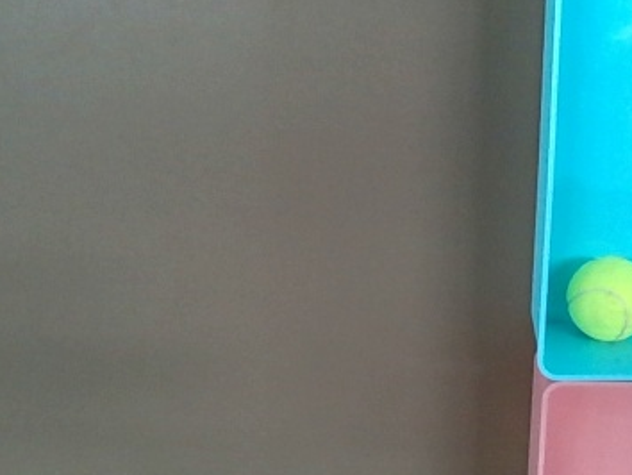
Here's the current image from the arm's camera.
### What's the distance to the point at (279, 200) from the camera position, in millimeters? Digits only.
572

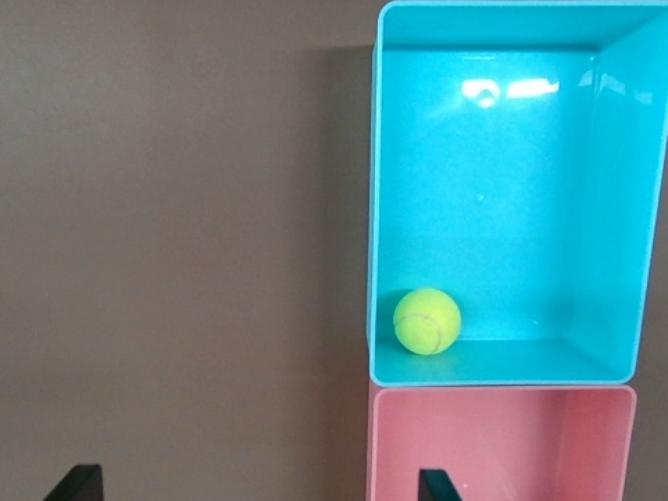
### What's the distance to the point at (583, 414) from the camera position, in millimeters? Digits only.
566

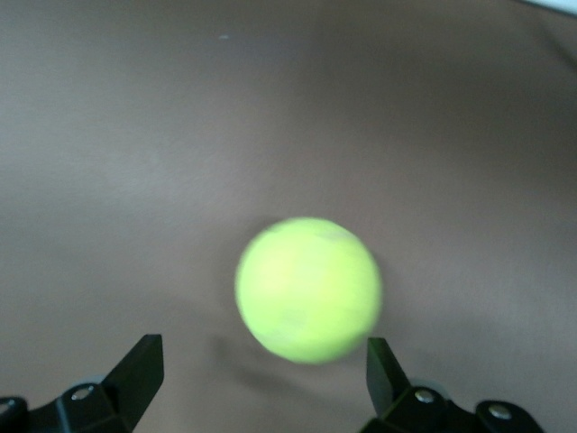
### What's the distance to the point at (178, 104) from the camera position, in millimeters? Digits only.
216

